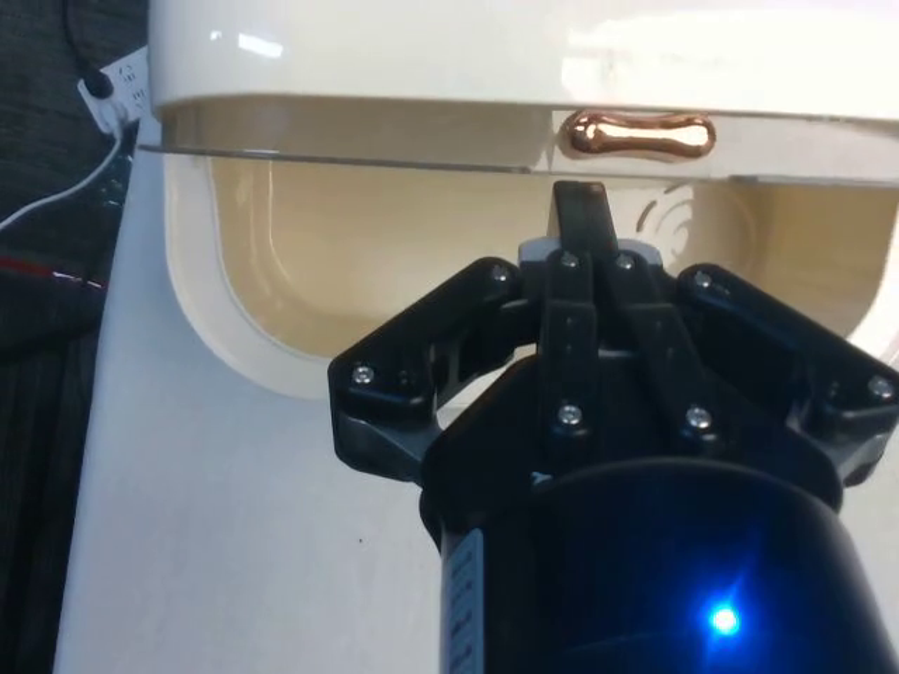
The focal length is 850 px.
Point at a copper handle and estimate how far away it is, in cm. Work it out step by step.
Pixel: (638, 134)
Edges: (559, 133), (715, 138)
Apparent span = sqrt((715 - 559)^2 + (138 - 133)^2) = 156 px
True span ≈ 4.6 cm
Distance from the camera = focal length * true span / apparent span = 850 * 4.6 / 156 = 25.1 cm
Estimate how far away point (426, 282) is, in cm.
53.1
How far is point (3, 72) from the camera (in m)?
1.303
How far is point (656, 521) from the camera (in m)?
0.116
